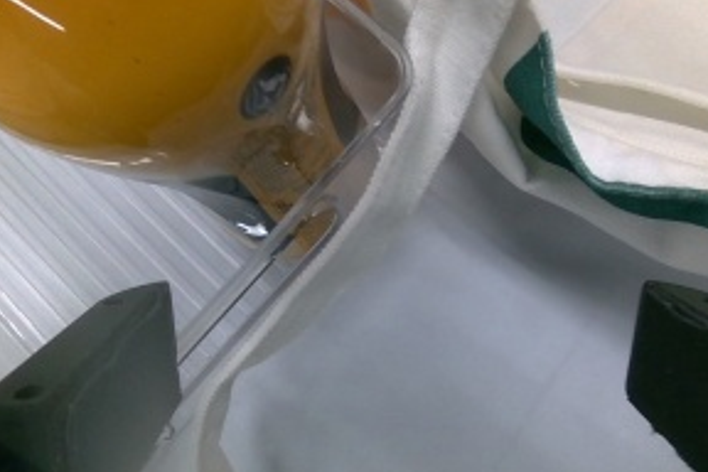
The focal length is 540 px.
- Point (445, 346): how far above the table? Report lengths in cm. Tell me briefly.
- Relative to the table, the height of point (445, 346) is 0.0 centimeters.
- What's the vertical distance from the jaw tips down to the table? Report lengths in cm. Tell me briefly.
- The fingertips are 8.0 centimeters off the table.
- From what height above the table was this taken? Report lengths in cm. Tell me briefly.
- The lens's height over the table is 19.3 centimeters.
